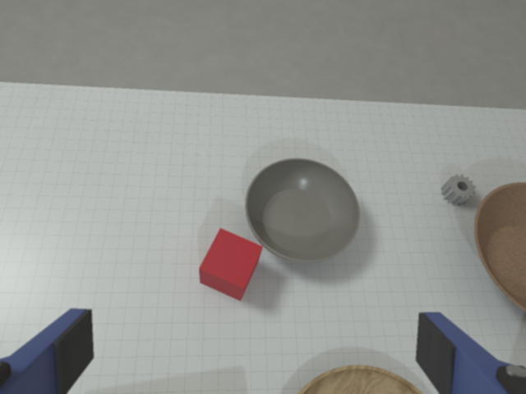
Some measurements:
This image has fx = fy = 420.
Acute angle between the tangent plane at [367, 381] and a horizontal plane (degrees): 26
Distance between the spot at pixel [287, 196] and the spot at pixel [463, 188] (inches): 7.3
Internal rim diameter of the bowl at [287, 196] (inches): 4.0
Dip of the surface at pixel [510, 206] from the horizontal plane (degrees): 48
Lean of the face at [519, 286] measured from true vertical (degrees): 90
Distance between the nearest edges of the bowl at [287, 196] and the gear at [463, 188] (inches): 4.3
